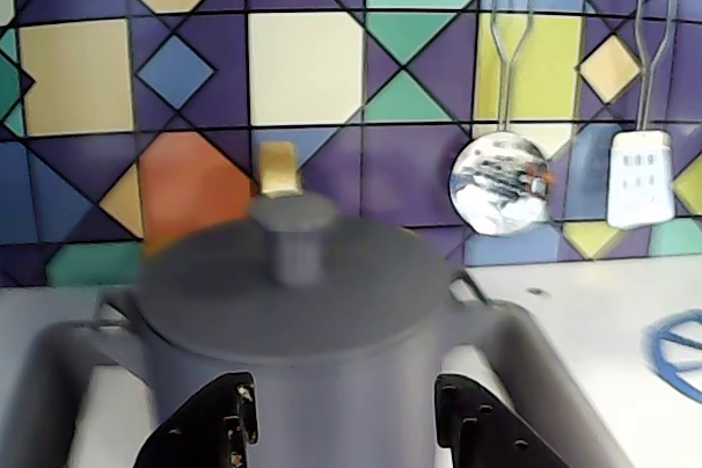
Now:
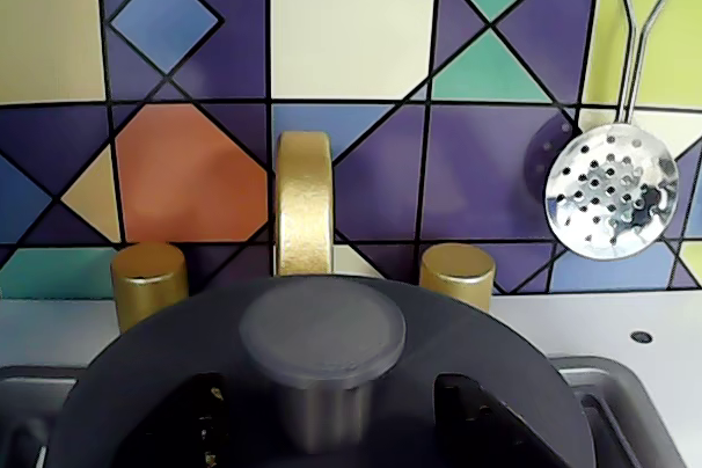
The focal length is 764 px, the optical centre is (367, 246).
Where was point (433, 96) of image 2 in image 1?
[366, 120]
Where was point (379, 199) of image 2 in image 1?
[332, 197]
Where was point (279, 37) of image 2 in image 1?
[256, 82]
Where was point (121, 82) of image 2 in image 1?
[144, 117]
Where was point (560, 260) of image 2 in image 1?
[470, 240]
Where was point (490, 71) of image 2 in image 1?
[406, 100]
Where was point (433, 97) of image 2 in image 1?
[366, 121]
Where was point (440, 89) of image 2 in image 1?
[371, 115]
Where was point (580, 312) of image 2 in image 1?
[489, 278]
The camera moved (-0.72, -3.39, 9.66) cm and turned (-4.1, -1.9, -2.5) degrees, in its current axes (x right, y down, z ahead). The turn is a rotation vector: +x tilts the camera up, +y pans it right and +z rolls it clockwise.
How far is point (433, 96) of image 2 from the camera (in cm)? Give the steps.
In image 1: (366, 120)
Lens distortion: small
Corrected for the turn = (366, 120) rotated by (4.1, 1.9, 2.5) degrees = (398, 64)
Disparity in x = 398 − 433 = -35 px
Pixels from centre = 398 − 367 = 31 px
Depth = (focal length × move right − pixels from centre × move ahead) ÷ disparity = (764 × (-0.72) − 31 × 9.66) ÷ (-35) = (-550.08 − 299.46) ÷ (-35) = -849.54 ÷ (-35) = 24.3 cm
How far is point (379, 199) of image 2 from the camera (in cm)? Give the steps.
In image 1: (332, 197)
Lens distortion: small
Corrected for the turn = (332, 197) rotated by (4.1, 1.9, 2.5) degrees = (361, 141)
Disparity in y = 141 − 199 = -58 px
Pixels from centre = 141 − 246 = -105 px
Depth = (focal length × move down − pixels from centre × move ahead) ÷ disparity = (764 × (-3.39) − (-105) × 9.66) ÷ (-58) = (-2589.96 − (-1014.3)) ÷ (-58) = -1575.66 ÷ (-58) = 27.2 cm
